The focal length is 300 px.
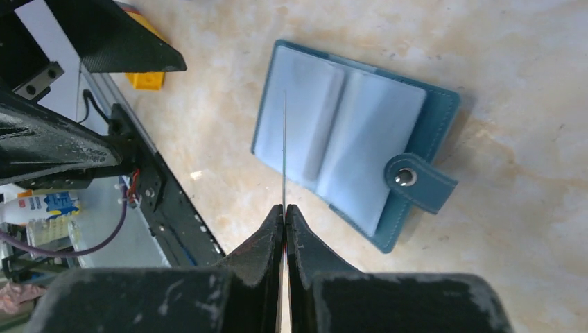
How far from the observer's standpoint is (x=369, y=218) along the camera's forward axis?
7.71 inches

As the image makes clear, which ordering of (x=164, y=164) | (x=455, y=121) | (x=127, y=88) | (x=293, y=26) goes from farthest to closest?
(x=127, y=88), (x=164, y=164), (x=293, y=26), (x=455, y=121)

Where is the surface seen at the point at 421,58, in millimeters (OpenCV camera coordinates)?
(76, -65, 176)

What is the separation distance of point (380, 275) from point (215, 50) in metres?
0.321

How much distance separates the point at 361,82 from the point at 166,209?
343 millimetres

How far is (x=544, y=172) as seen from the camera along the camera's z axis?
0.476 feet

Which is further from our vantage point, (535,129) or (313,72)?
(313,72)

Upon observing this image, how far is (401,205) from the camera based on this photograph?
17.6 centimetres

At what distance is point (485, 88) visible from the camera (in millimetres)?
157

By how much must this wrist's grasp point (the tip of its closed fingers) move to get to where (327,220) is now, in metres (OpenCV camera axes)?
(0.031, 0.021, 0.090)

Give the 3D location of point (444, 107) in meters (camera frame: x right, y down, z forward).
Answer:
(0.077, -0.031, 0.152)

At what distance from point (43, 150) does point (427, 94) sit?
0.191 metres

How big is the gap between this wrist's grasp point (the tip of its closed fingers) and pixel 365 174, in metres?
0.072

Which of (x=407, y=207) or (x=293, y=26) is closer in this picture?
(x=407, y=207)

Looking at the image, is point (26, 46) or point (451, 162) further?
point (26, 46)

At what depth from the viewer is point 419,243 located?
0.627 feet

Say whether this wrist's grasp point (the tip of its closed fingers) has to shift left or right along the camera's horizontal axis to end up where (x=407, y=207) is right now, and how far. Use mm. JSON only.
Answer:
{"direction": "right", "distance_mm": 70}

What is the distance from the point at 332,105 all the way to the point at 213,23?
0.599 ft

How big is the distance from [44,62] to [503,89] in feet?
0.936

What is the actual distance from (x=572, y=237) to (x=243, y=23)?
0.281m

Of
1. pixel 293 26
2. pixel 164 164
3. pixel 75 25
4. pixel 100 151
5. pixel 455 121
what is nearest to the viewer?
pixel 100 151

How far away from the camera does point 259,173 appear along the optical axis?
0.287m

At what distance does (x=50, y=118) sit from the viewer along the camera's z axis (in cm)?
13.0

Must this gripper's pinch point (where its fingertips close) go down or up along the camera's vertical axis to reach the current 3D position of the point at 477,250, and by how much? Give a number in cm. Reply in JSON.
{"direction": "down", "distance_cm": 2.6}

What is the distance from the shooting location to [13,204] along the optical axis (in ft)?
2.131

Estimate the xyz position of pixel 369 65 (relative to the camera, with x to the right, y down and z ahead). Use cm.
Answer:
(5.0, -6.8, 19.9)

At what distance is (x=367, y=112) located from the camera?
192 mm
